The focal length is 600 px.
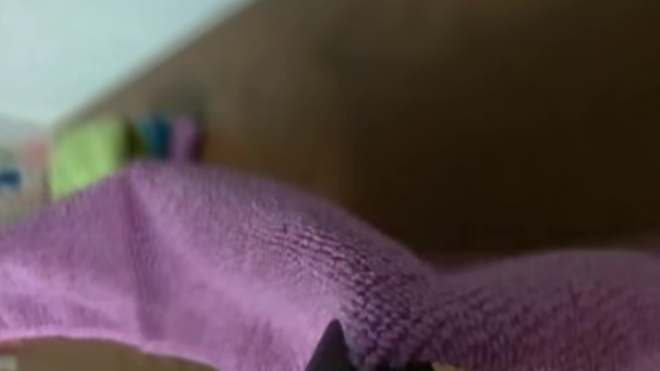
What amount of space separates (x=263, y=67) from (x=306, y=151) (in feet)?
0.372

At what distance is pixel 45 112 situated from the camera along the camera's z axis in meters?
1.089

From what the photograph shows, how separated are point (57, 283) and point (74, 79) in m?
0.794

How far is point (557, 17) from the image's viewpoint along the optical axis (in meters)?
0.308

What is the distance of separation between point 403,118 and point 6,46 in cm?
68.9

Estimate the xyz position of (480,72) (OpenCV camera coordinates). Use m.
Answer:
(0.089, -0.067, 0.343)

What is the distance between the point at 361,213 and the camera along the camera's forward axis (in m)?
0.405

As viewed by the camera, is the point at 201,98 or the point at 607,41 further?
the point at 201,98

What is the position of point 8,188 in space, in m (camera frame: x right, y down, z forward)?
(-0.596, 0.003, 1.138)

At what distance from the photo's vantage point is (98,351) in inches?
28.59

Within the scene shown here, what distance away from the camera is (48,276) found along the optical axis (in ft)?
0.685

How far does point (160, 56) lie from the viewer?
723 millimetres

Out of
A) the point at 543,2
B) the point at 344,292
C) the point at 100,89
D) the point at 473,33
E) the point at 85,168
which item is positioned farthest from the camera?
the point at 100,89

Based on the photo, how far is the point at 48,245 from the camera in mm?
210

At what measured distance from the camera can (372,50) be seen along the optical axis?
1.384 feet

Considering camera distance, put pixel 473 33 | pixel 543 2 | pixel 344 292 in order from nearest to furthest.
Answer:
pixel 344 292
pixel 543 2
pixel 473 33

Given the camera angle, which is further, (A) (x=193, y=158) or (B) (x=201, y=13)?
(B) (x=201, y=13)

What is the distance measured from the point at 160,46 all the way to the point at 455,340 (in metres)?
0.754

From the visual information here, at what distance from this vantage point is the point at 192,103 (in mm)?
633

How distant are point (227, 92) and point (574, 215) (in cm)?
37.9

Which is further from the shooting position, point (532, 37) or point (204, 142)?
point (204, 142)

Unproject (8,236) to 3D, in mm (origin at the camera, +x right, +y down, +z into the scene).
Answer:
(-115, 18, 220)

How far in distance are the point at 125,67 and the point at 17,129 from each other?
437 millimetres
